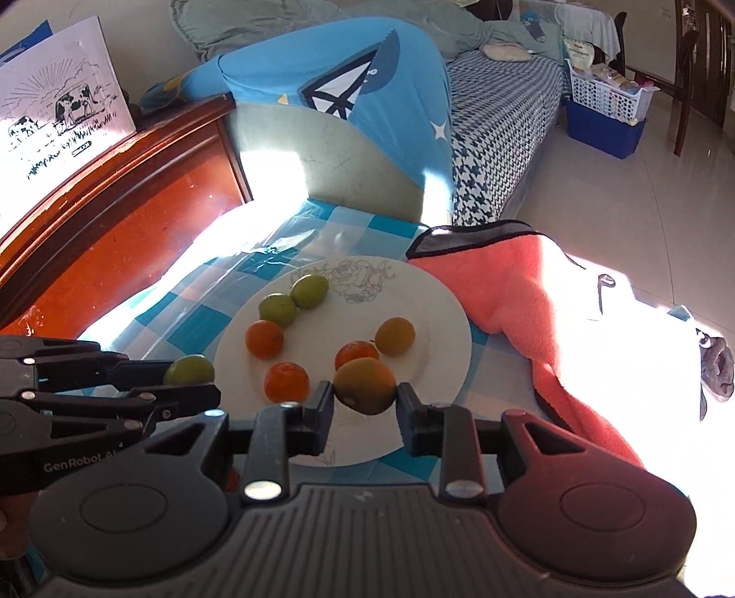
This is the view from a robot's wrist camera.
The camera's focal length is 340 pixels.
Input: Say which is more distant from the camera: the pink towel seen at column 528, row 295 or the red-brown wooden board seen at column 115, row 207. Return JSON.
Output: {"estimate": "red-brown wooden board"}
Input: Camera-to-point at column 566, row 213 range? In m, please. Return JSON.
Output: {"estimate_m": 0.929}
Input: Give an estimate of the distance between the yellow-brown fruit seen at column 365, row 384 and the white plate seen at column 441, row 322. In m, please. Return JSON.
Output: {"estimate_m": 0.140}
Input: In three-dimensional space, how far apart are the pink towel seen at column 528, row 295 and the red-brown wooden board seen at column 115, row 207? In m, please. Return JSON.
Output: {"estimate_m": 0.449}
